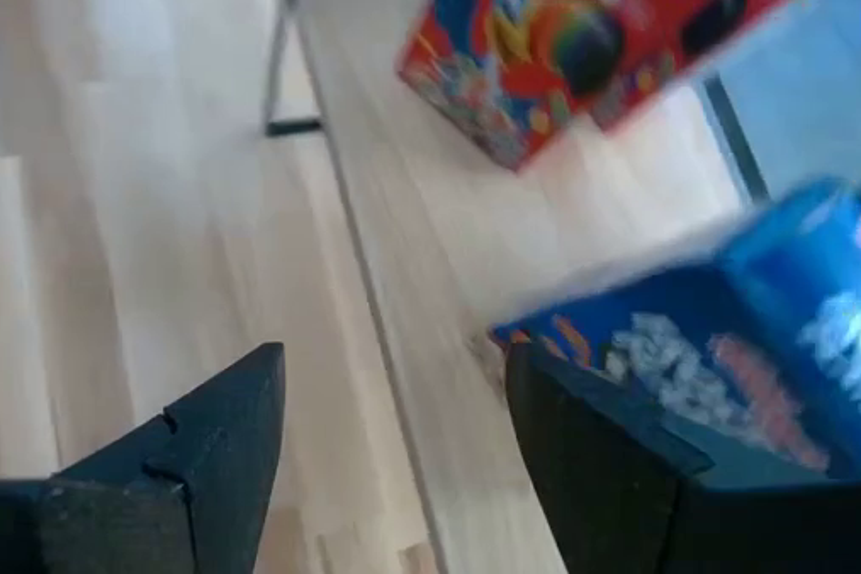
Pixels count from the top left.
What's the straight-line gap from fingertip to the blue cereal box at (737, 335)? Tell me briefly.

Estimated at 7.4 cm.

